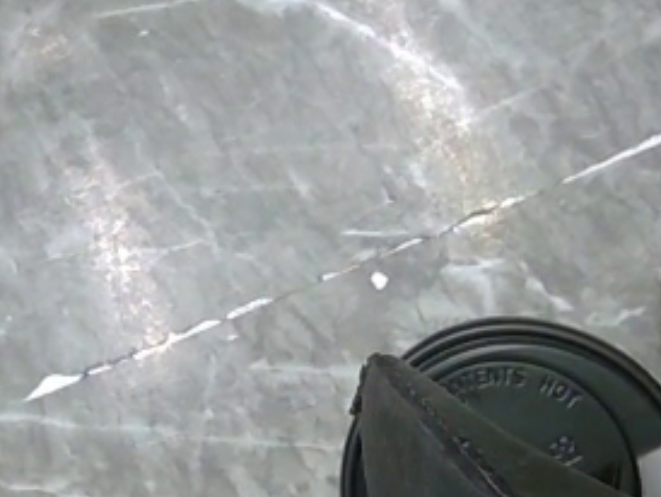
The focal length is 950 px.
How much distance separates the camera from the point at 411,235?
0.370 m

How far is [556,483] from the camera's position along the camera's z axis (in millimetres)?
97

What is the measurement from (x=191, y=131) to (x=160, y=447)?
129 millimetres

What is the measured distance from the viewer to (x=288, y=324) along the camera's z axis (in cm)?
37.2

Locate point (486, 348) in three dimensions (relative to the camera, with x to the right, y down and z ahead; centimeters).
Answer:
(3.8, 2.5, 24.9)

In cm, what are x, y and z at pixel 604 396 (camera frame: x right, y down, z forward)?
(6.5, 3.6, 24.2)

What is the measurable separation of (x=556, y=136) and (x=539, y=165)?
1.2cm

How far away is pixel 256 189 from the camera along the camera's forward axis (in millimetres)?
380

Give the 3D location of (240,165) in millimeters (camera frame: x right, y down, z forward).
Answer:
(-37, -33, 382)

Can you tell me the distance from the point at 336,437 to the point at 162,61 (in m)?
0.168

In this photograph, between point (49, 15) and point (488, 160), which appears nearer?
point (488, 160)

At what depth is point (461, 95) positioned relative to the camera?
374 mm

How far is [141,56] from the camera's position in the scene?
393 millimetres

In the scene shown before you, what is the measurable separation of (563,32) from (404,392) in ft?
0.898

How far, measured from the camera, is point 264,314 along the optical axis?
37.4 centimetres

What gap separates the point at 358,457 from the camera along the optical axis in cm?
25.2

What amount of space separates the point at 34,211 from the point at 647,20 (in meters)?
0.250

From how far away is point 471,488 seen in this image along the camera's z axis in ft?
0.313

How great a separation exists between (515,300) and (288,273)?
8.5cm
